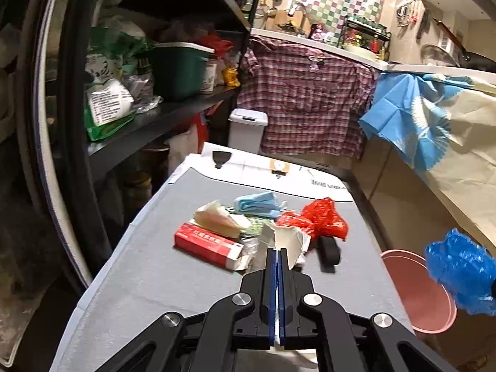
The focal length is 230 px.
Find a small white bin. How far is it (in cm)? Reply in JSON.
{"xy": [248, 131], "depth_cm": 109.4}
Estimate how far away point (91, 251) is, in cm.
24.7
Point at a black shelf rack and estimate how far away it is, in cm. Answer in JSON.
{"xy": [138, 116], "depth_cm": 37.0}
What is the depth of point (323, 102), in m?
1.217
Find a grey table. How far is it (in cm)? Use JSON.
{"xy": [160, 289], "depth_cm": 25.3}
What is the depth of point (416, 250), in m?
0.688
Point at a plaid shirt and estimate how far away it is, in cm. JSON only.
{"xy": [307, 102], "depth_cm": 121.6}
